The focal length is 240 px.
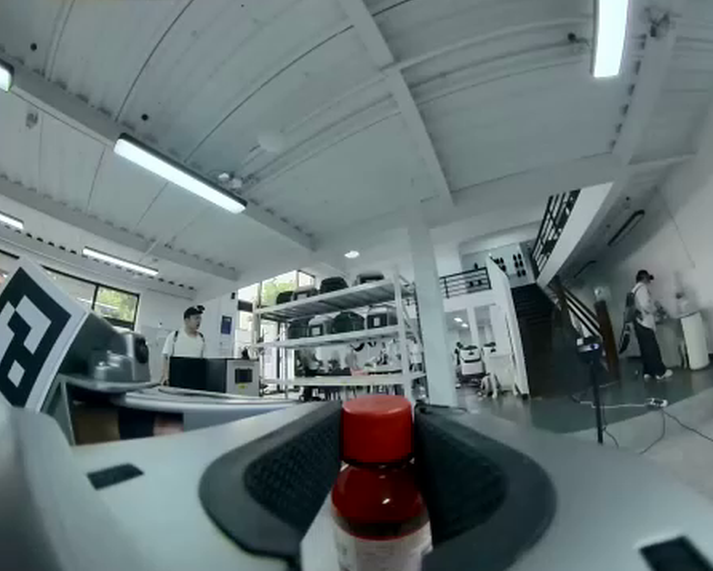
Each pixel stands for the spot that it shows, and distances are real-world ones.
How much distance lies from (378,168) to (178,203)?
89.35 inches

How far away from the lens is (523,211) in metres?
6.399

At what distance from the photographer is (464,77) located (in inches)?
49.07

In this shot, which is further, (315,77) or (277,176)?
(277,176)

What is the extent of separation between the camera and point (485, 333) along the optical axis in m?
7.158

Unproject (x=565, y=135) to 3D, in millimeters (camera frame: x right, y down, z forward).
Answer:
(1905, -1398, 1542)

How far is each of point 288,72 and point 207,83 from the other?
1.901ft

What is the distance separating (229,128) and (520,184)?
9.127ft

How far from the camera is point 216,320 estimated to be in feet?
18.615

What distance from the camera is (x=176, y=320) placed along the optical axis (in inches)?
195.15

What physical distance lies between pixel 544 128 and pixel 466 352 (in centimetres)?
591.7

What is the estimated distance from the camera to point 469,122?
160.6cm

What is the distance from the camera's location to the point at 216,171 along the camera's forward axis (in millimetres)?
2030

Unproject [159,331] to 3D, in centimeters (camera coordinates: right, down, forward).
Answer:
(-433.0, 102.2, 451.3)

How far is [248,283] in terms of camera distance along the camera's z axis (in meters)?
4.249

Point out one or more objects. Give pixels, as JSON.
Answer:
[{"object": "small bottle", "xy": [381, 509]}]

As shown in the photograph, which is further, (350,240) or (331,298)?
(350,240)

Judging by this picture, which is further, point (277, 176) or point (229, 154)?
point (277, 176)
